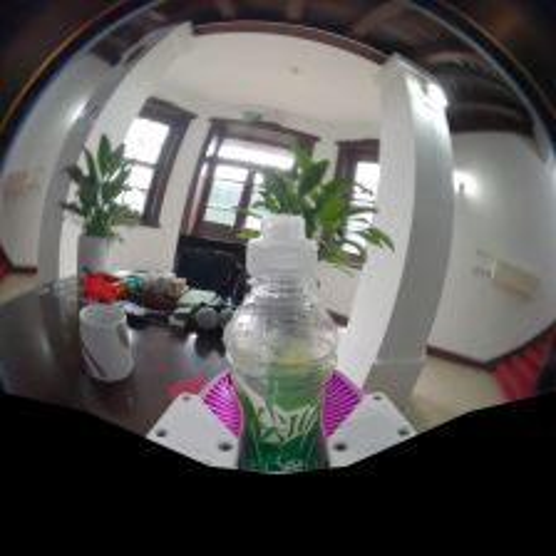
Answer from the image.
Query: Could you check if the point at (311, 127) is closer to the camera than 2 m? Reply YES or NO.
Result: NO
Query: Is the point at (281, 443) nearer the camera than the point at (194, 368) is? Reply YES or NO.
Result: YES
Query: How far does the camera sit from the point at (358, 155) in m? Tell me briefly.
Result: Close to 3.22 m.
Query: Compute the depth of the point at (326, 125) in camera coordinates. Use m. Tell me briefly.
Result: The depth is 3.09 m.
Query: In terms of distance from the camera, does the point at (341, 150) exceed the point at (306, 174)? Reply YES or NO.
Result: YES
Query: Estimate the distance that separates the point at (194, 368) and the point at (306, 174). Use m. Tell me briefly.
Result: ~0.53 m
